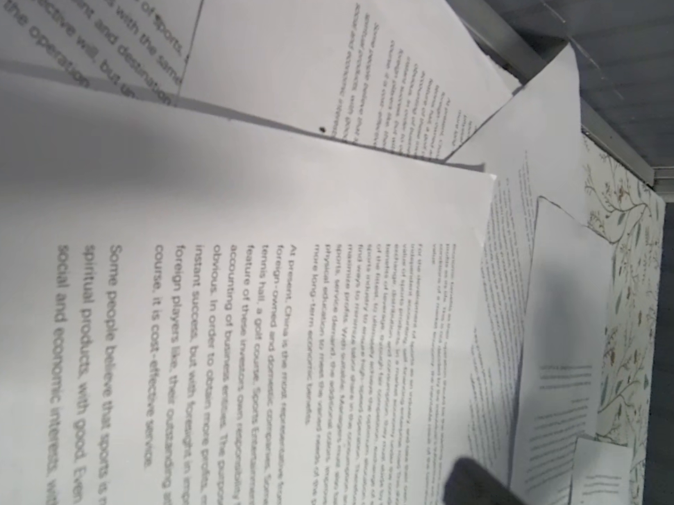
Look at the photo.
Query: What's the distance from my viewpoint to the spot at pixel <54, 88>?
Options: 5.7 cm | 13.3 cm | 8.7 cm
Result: 8.7 cm
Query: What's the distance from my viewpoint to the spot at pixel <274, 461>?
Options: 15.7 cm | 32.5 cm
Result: 15.7 cm
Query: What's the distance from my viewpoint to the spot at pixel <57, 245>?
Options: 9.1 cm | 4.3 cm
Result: 9.1 cm
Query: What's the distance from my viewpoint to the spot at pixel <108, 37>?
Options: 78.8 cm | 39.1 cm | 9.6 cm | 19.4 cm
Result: 9.6 cm
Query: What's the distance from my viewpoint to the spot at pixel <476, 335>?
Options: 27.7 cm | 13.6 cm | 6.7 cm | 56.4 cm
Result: 27.7 cm
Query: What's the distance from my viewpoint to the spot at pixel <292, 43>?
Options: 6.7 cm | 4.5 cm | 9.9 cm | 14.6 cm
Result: 14.6 cm
